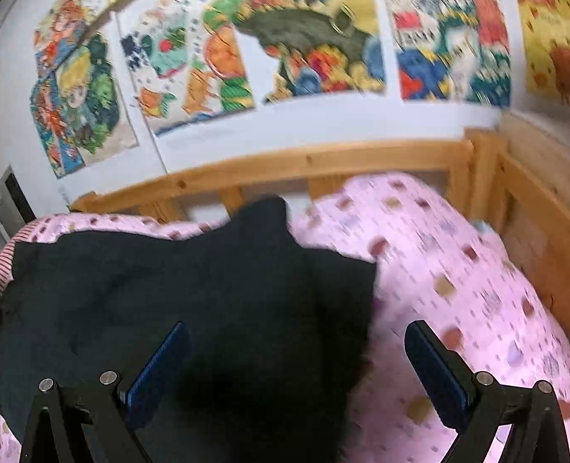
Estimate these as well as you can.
Measured from the camera, the wooden bed rail at pixel (314, 162) is eighteen inches away.
The depth at the point at (451, 277) is seven inches.
Relative to the camera, the point at (473, 394) sits at a depth of two inches.
In the comparison between the point at (373, 439) and the point at (374, 300), the closer to the camera is the point at (373, 439).
In the real scene, the point at (374, 300) and the wooden bed rail at pixel (314, 162) are separated by thirteen inches, point to point.
Looking through the camera, the point at (272, 78) is about seventeen inches away.
The point at (377, 331) lies at roughly six inches from the camera.
From where the picture was taken, the point at (216, 200) is about twenty-three inches away.
